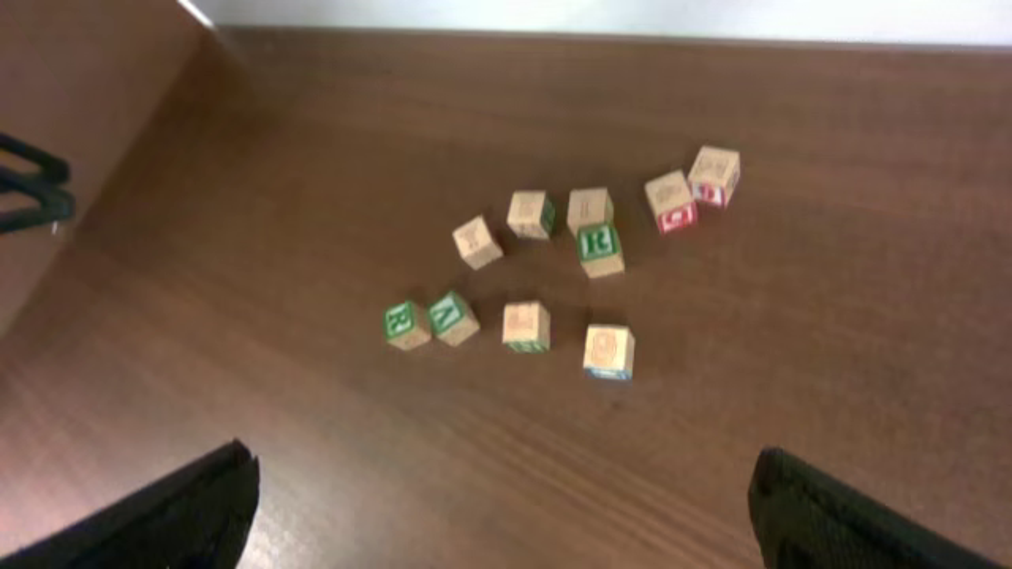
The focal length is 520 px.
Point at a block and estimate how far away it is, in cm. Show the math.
Pixel: (609, 353)
Edge pixels: (586, 350), (633, 353)
Size in the image = √((633 − 586)² + (353 − 350)²) = 47 px
Actual size ≈ 3.3 cm
Distance from the camera = focal length × actual size ÷ size in the image = 520 × 3.3 ÷ 47 = 36.5 cm
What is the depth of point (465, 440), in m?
0.41
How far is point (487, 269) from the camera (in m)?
0.47
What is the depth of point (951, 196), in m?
0.35
